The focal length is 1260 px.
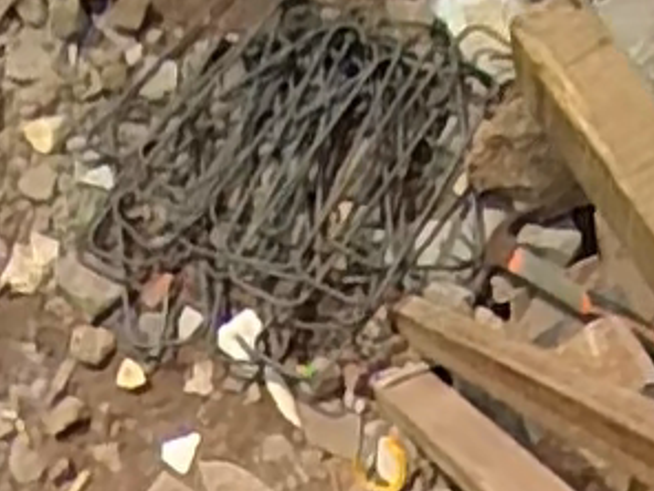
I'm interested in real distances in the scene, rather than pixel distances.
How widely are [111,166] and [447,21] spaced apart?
0.427m

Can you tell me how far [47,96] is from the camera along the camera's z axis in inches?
59.06

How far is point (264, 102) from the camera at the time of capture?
1.429 meters

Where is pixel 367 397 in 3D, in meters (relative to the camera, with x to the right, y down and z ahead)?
(0.044, 0.166, 1.382)

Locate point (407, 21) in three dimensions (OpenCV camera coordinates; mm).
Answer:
(98, -268, 1544)

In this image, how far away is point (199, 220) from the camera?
4.578 feet

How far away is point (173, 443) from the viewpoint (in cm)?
137.3

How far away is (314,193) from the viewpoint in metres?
1.437

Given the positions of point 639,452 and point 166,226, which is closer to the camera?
point 639,452

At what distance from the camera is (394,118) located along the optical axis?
4.914 feet

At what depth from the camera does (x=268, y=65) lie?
150.5cm

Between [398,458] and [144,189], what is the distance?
41.0 cm

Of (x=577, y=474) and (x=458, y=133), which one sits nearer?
(x=577, y=474)

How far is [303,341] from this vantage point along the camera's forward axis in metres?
1.387

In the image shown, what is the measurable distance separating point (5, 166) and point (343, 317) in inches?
16.41

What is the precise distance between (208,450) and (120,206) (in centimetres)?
29.0

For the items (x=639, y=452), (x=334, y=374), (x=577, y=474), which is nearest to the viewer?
(x=639, y=452)

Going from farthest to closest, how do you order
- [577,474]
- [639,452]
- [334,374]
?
[334,374]
[577,474]
[639,452]

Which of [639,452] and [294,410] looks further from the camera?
[294,410]

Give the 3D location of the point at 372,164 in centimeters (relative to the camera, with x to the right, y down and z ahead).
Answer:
(5.3, -9.2, 146.2)

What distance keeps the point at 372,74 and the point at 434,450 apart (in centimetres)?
43.8

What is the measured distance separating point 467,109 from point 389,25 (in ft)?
0.502

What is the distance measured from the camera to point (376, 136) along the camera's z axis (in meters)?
1.480
